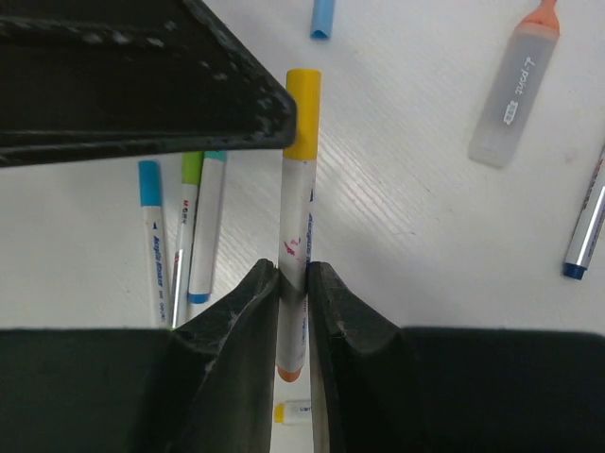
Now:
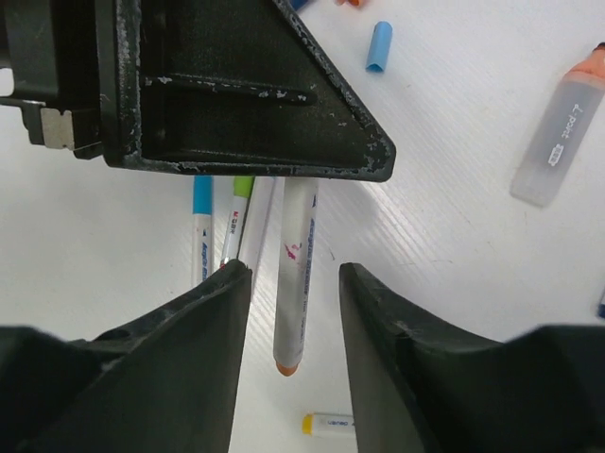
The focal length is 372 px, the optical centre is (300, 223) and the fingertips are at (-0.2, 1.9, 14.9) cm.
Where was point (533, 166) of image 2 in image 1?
[489, 126]
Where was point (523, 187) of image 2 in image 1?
[480, 149]
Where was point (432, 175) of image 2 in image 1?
[387, 144]
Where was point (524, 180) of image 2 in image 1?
[481, 142]
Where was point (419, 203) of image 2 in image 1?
[376, 175]
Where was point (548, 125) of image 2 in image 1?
[502, 81]
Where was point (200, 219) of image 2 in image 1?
[149, 211]
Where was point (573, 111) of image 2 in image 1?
[525, 65]
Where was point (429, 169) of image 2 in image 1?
[384, 138]
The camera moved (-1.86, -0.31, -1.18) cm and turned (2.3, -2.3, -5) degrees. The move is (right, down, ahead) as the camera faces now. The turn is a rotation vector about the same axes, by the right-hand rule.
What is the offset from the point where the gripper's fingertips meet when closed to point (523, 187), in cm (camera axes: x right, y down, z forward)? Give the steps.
In image 1: (480, 149)
Lens distortion: small
With the camera's turn undone = (480, 149) rotated by (-2.3, 2.3, 5) degrees = (503, 180)
Shift in x = 503 − 523 = -20 px
Pixels from centre = 503 − 300 = 203 px
Depth = (focal length × move right − pixels from centre × move ahead) ÷ shift = (372 × (-1.86) − 203 × (-1.18)) ÷ (-20) = (-691.92 − (-239.54)) ÷ (-20) = -452.38 ÷ (-20) = 22.6 cm
Right of the camera ≈ 13.7 cm
Down from the camera ≈ -2.2 cm
Offset = (right, down, depth) − fingertips = (13.7, -2.2, 22.6) − (-0.2, 1.9, 14.9) = (13.9, -4.1, 7.7) cm
Would closing now pinch that exact spot? no
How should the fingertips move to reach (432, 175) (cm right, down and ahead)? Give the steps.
In image 1: (387, 144)
Lens distortion: small
With the camera's turn undone = (387, 144) rotated by (-2.3, 2.3, 5) degrees = (408, 167)
Shift in x = 408 − 432 = -24 px
Pixels from centre = 408 − 300 = 108 px
Depth = (focal length × move right − pixels from centre × move ahead) ÷ shift = (372 × (-1.86) − 108 × (-1.18)) ÷ (-24) = (-691.92 − (-127.44)) ÷ (-24) = -564.48 ÷ (-24) = 23.5 cm
Right of the camera = (x − centre x) × depth ÷ focal length = (432 − 300) × 23.5 ÷ 372 = 8.3 cm
Down from the camera = (y − centre y) × depth ÷ focal length = (175 − 223) × 23.5 ÷ 372 = -3.0 cm
Offset = (right, down, depth) − fingertips = (8.3, -3.0, 23.5) − (-0.2, 1.9, 14.9) = (8.5, -4.9, 8.6) cm
Would closing now pinch that exact spot? no
